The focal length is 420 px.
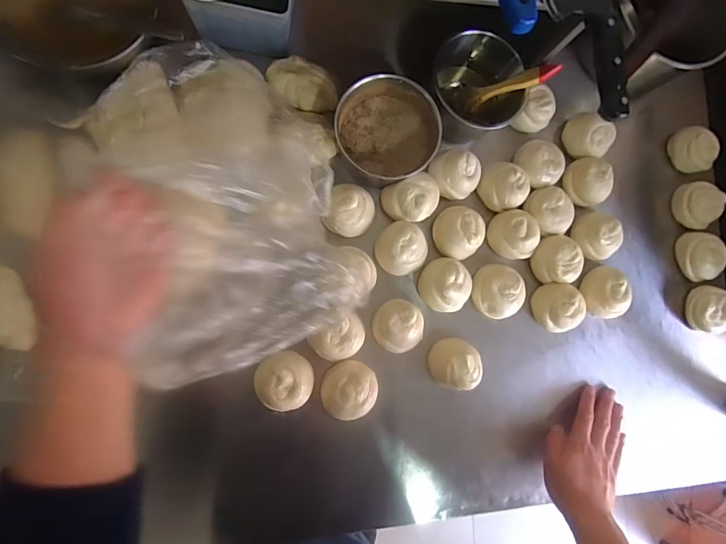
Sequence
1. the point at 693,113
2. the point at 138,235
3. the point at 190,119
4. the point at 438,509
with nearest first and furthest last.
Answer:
the point at 138,235 → the point at 190,119 → the point at 438,509 → the point at 693,113

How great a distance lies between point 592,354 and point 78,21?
0.862 meters

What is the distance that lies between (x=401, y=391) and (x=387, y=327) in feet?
0.332

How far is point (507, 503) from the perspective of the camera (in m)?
0.591

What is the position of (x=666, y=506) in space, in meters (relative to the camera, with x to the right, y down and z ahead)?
(1.175, 0.906, 1.610)

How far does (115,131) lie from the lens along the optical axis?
509mm

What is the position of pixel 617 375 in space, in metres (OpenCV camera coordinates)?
(0.387, 0.157, 0.633)

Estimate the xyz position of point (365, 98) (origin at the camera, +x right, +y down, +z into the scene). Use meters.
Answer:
(0.003, -0.233, 0.560)

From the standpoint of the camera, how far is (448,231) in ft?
1.851

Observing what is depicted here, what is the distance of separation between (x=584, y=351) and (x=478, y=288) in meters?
0.201

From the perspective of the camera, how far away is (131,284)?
1.038 ft

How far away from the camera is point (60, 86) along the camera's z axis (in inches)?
21.80

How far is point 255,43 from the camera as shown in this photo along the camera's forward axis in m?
0.546

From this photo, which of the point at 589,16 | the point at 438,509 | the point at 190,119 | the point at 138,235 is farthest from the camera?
the point at 438,509

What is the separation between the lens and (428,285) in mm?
561

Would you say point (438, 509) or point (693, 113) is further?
point (693, 113)

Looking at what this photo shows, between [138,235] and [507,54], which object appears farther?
[507,54]

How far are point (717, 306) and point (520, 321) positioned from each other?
30.7 centimetres

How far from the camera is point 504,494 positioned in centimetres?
58.8

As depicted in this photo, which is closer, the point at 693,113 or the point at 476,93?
the point at 476,93

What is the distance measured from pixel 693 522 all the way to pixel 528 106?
1.844m

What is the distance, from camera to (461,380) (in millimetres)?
547

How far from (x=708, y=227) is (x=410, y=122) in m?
0.507
